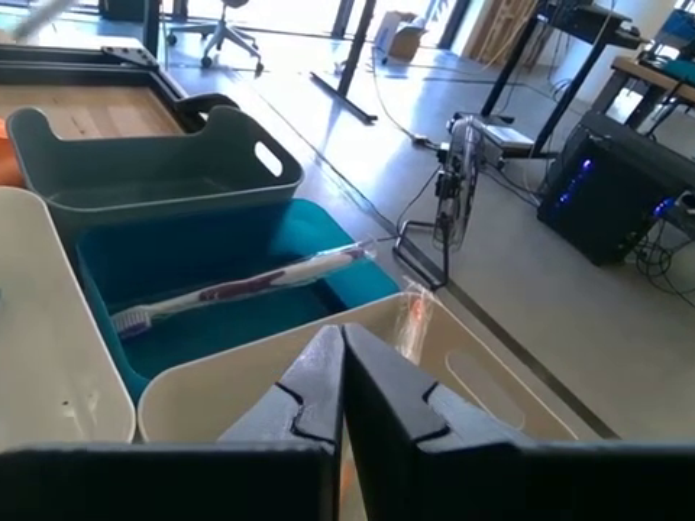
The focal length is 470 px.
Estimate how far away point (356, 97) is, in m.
3.40
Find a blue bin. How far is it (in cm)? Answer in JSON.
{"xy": [157, 259], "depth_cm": 33.0}
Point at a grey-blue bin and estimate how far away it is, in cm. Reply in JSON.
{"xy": [109, 181], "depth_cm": 41.9}
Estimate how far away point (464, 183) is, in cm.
185.7
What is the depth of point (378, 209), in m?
2.27
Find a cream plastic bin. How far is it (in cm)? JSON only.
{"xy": [41, 392], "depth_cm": 26.5}
